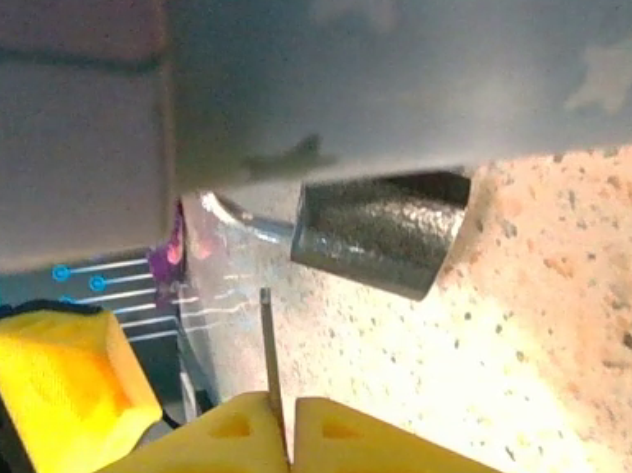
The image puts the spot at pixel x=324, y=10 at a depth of 47 millimeters.
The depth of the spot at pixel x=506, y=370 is 115 millimeters.
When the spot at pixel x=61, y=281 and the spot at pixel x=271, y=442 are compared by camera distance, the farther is the spot at pixel x=61, y=281.
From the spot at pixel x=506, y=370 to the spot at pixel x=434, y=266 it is 22 millimeters.
